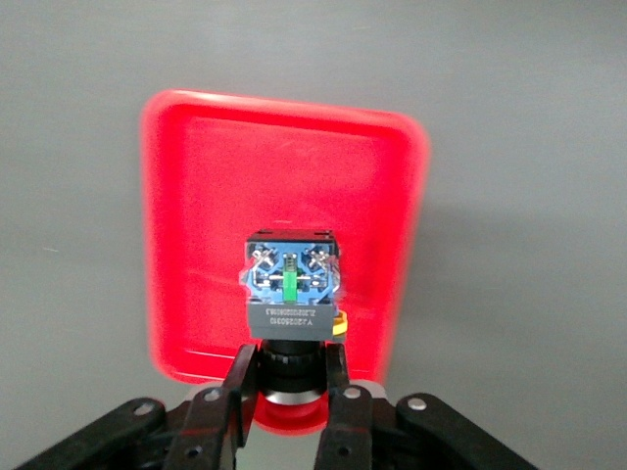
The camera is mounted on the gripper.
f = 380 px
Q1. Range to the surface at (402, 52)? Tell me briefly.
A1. About 353 millimetres from the camera.

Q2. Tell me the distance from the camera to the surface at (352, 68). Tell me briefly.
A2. Estimated at 359 millimetres.

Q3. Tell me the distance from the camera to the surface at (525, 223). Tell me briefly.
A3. 400 millimetres, roughly.

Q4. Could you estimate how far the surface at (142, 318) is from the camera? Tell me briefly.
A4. Depth: 463 millimetres.

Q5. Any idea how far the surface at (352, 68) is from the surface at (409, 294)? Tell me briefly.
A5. Estimated: 248 millimetres.

